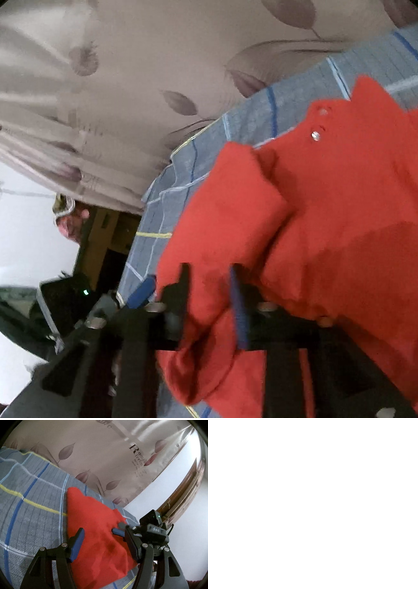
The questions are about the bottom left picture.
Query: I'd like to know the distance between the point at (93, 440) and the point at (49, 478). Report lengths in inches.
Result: ~9.3 in
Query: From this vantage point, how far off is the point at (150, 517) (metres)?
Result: ~0.237 m
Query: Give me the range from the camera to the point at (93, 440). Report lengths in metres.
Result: ~0.240 m
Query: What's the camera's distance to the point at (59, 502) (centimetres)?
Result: ~19.4 cm
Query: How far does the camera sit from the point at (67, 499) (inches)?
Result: ~8.3 in
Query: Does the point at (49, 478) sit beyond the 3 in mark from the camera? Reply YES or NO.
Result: YES
